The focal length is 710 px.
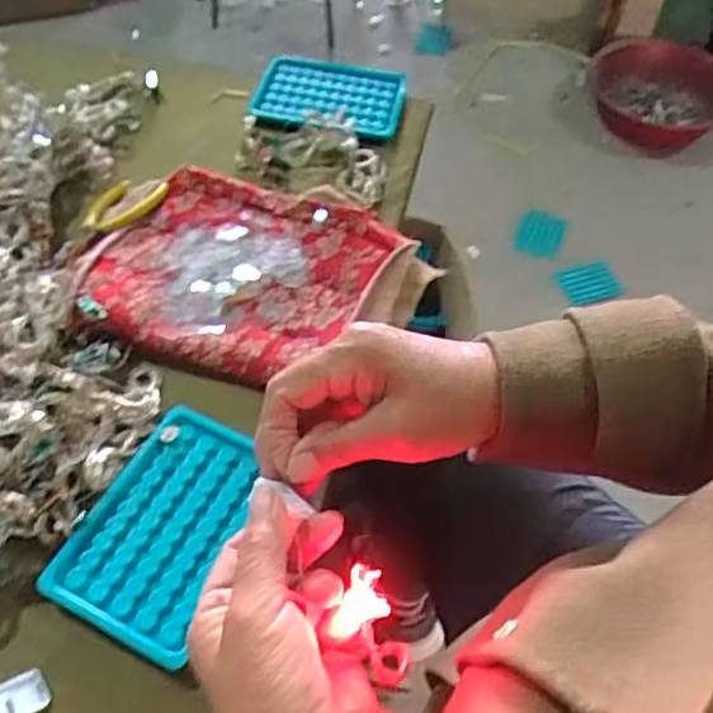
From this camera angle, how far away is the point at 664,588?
263 millimetres

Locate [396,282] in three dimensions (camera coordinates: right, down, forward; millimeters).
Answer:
(29, -54, 515)

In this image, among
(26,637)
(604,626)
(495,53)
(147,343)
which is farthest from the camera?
(495,53)

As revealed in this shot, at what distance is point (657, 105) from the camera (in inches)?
67.22

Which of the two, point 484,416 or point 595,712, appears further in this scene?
point 484,416

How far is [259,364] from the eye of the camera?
46.8cm

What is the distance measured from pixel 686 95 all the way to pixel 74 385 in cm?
172.8

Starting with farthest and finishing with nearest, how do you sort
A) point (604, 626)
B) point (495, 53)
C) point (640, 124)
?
1. point (495, 53)
2. point (640, 124)
3. point (604, 626)

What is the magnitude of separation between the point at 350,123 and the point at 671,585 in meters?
0.472

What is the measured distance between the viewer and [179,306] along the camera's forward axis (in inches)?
19.28

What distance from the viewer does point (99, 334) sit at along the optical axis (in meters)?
0.471

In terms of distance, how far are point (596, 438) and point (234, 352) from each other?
0.239m

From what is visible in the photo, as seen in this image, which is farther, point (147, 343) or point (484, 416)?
point (147, 343)

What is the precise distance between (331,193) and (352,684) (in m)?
0.358

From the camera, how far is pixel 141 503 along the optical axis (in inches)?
16.42

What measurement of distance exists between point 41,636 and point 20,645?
0.036 ft

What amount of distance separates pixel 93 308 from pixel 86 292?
0.045 feet

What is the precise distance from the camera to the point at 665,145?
1.724 m

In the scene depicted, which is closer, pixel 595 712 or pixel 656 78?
pixel 595 712

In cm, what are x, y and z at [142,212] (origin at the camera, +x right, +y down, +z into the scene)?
(-16.1, -10.8, 53.5)

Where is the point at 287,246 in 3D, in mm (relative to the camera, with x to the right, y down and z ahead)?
(-51, -80, 521)

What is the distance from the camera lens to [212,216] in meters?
0.538

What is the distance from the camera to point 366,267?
1.695ft
